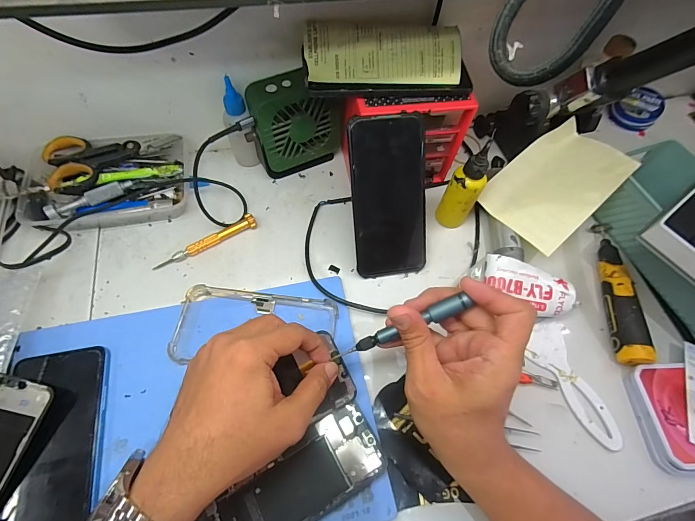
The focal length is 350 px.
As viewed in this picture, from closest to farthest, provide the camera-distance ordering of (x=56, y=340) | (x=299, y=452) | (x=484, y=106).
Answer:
(x=299, y=452)
(x=56, y=340)
(x=484, y=106)

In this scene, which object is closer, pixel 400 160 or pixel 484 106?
pixel 400 160

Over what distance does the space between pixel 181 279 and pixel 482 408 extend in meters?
0.314

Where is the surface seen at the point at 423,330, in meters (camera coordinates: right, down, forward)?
(0.057, 0.052, 0.262)

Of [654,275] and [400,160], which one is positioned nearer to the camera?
[400,160]

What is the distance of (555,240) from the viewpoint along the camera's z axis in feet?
1.249

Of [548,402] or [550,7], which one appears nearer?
[548,402]

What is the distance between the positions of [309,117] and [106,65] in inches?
8.05

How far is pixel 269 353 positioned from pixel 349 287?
0.152 metres

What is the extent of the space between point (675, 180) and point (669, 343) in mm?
196

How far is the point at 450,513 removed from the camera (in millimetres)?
297

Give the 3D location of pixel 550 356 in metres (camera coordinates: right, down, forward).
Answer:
(0.208, 0.098, 0.363)

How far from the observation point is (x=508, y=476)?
247 mm

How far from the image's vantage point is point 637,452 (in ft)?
1.078

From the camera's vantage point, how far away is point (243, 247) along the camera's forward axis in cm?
40.2

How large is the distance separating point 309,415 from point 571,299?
0.934ft

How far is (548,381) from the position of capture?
351 mm

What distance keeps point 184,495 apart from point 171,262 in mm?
239

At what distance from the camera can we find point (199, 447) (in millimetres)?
220

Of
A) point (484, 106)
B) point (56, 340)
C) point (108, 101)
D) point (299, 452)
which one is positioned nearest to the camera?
point (299, 452)

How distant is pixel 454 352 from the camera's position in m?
0.282

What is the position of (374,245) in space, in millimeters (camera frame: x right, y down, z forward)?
(29, -17, 378)

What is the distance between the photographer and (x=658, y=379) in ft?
1.131
